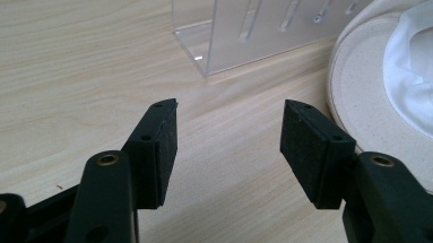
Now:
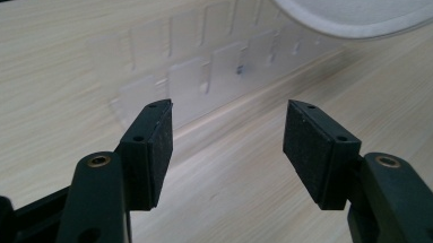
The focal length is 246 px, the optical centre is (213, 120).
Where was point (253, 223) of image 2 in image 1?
hidden
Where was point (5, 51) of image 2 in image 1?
out of view
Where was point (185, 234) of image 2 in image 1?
[259, 164]
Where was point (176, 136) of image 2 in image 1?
[245, 72]
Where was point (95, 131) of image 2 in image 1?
[160, 54]
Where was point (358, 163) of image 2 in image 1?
on the gripper
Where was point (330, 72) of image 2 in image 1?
hidden
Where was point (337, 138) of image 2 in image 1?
on the gripper
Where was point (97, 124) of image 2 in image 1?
[162, 48]
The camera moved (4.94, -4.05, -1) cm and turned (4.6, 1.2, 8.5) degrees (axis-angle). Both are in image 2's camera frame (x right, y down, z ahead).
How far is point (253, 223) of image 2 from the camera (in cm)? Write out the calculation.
In image 1: hidden, so can't triangulate
Estimated depth: about 17.2 cm
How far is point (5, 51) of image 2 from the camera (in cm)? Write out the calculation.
In image 1: out of view, so can't triangulate
Estimated depth: about 28.2 cm
